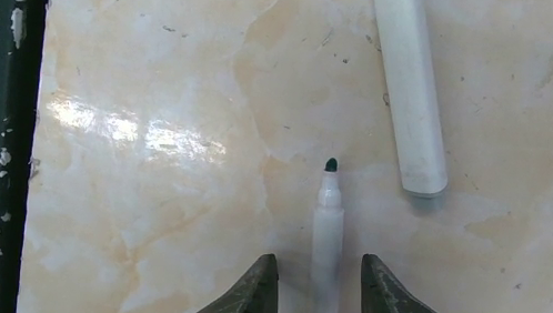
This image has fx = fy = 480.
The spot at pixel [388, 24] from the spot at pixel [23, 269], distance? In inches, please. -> 5.2 in
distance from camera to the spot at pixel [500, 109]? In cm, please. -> 13.5 cm
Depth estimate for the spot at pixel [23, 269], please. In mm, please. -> 156 mm
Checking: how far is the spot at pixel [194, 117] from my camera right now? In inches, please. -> 5.5 in
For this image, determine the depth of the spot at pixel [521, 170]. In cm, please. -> 13.9 cm
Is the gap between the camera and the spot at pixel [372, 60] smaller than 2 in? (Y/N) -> N
